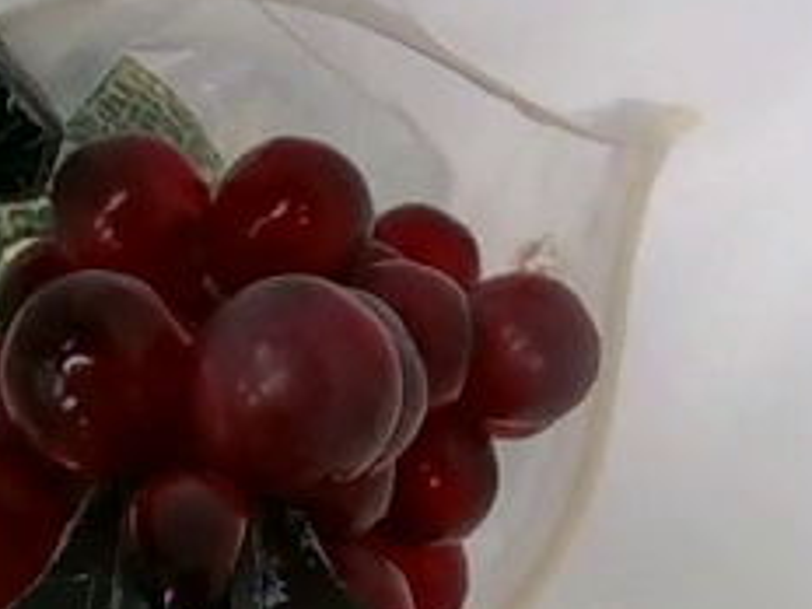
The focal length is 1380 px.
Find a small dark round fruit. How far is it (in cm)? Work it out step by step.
Location: (533, 365)
Edges: (526, 435), (542, 278)
Apparent size = √((542 - 526)² + (435 - 278)²) = 158 px
True size ≈ 2.0 cm
Depth = focal length × true size / apparent size = 1380 × 2.0 / 158 = 17.5 cm
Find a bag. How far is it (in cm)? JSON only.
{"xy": [222, 40], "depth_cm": 42.5}
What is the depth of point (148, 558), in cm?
11.4
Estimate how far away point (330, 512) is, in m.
0.135
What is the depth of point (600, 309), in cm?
39.9
